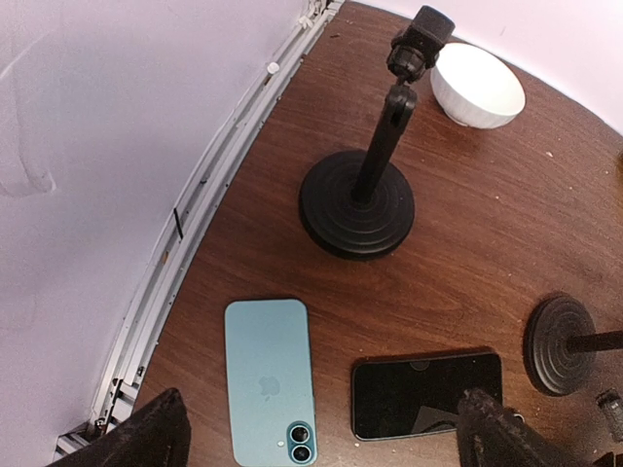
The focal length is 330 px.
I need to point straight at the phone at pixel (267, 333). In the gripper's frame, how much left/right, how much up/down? left: 0.048m, then down: 0.092m
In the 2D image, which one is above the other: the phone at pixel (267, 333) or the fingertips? the phone at pixel (267, 333)
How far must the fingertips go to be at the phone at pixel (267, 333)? 0.181m
